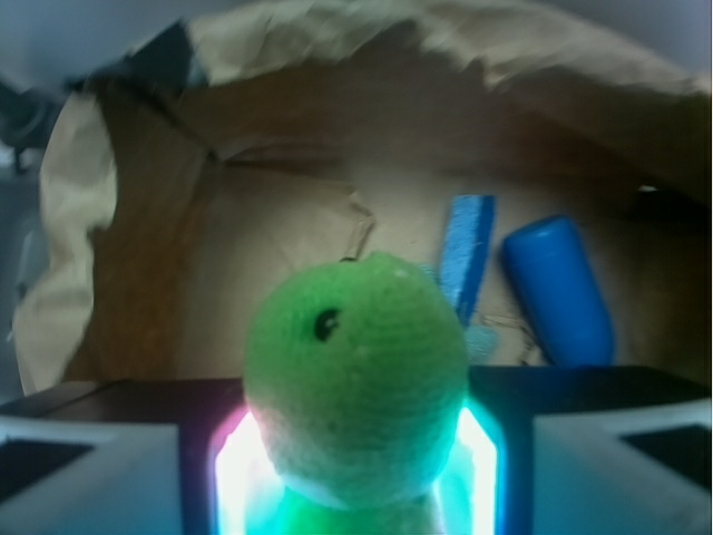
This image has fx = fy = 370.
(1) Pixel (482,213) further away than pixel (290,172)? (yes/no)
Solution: no
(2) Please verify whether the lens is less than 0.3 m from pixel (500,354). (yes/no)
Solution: yes
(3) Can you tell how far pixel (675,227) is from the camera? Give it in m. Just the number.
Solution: 0.186
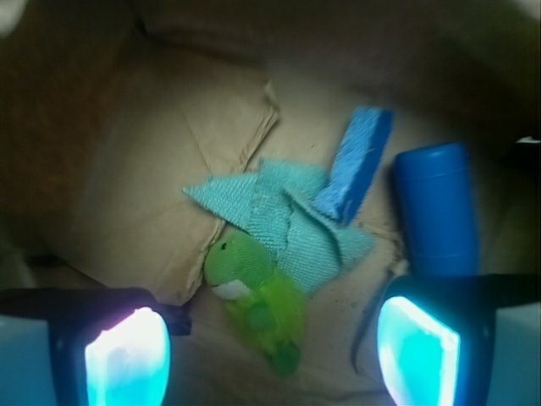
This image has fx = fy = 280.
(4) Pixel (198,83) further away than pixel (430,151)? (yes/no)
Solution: yes
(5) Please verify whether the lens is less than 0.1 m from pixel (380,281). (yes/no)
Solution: no
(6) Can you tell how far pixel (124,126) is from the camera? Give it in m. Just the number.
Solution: 0.176
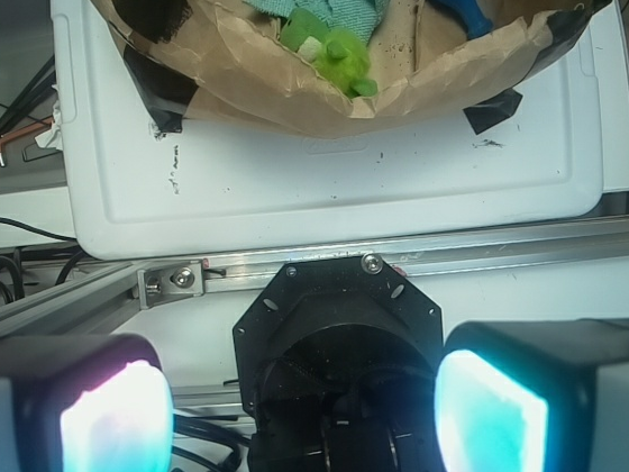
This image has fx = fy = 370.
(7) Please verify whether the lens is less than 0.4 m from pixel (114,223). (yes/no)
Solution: yes
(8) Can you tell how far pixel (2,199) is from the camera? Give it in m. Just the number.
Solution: 0.320
